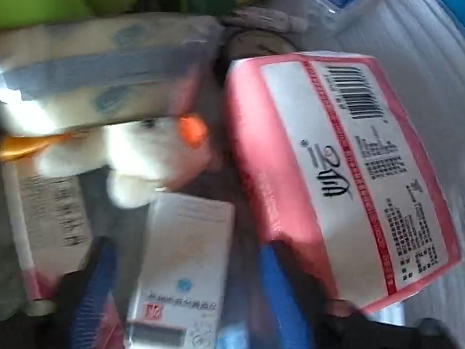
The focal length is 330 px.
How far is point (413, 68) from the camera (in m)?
0.229
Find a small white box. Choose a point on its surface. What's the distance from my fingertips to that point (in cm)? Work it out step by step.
Where the fingertips would meet: pixel (185, 246), depth ≈ 13.1 cm
Small white box: pixel (176, 307), depth ≈ 10.6 cm
Forward = object depth - fingertip depth = 10.6 - 13.1 = -2.5 cm
Right of the fingertips ≈ -0.3 cm
Down from the fingertips ≈ 1.6 cm
Distance = sqrt(forward^2 + right^2 + down^2) = sqrt((-2.5)^2 + (-0.3)^2 + 1.6^2) = 3.0 cm
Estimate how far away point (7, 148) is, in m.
0.126
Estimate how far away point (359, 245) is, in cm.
10.1
